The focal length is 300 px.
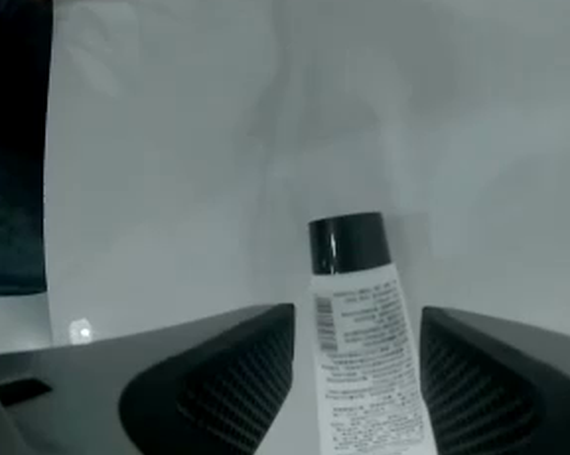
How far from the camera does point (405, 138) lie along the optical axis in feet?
0.501

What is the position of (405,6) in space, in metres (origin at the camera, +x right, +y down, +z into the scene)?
(0.086, -0.168, 0.173)

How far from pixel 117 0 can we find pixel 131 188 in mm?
202

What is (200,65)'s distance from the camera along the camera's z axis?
0.186 metres

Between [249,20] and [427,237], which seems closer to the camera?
[427,237]

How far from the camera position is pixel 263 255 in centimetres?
15.4

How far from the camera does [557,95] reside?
13.6 cm

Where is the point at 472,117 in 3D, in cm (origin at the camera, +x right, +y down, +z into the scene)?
(11.3, -6.4, 14.7)

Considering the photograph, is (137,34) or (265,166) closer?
(265,166)

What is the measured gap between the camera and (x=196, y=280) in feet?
0.514

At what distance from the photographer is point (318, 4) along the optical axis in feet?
0.605

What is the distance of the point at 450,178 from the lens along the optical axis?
0.144 metres

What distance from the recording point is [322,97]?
0.547 feet

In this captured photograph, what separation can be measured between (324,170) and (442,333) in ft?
0.346

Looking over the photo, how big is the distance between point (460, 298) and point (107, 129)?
235 mm

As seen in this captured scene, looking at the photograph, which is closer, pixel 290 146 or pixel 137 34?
pixel 290 146

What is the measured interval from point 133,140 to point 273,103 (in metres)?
0.092
